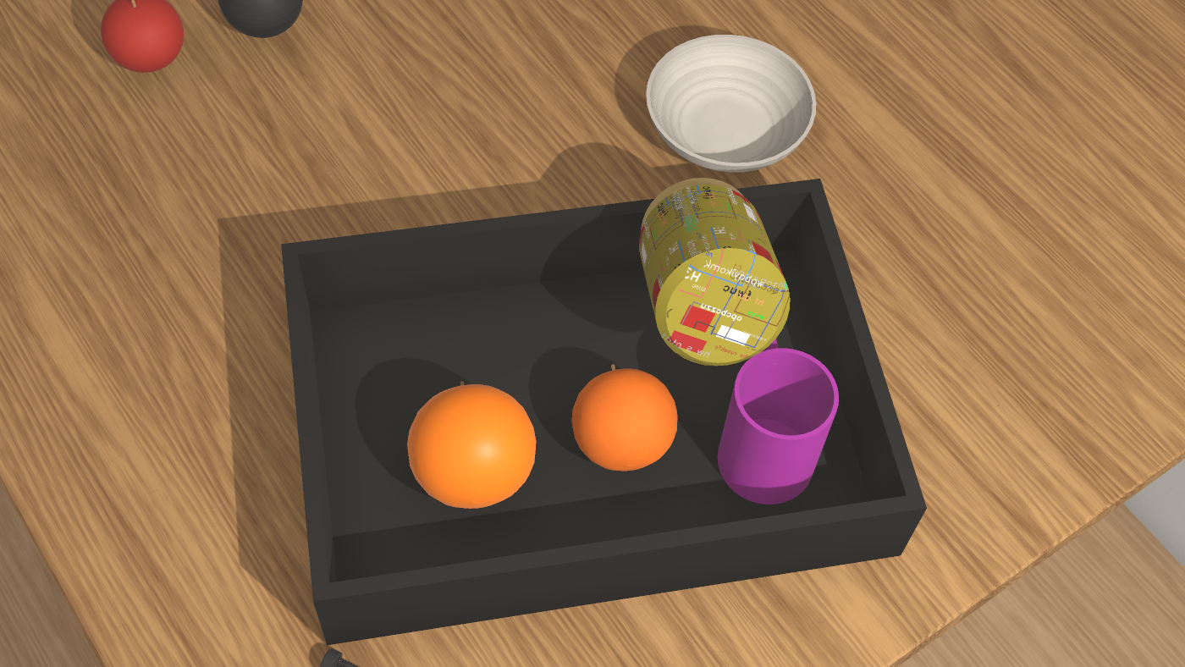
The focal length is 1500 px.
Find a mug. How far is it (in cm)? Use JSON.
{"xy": [779, 407], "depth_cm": 102.3}
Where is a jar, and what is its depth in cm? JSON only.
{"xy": [712, 273], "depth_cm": 92.1}
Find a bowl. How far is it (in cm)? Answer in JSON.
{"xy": [730, 102], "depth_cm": 119.1}
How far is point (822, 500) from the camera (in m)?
1.013
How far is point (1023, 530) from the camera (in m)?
1.011
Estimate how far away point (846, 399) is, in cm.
103.9
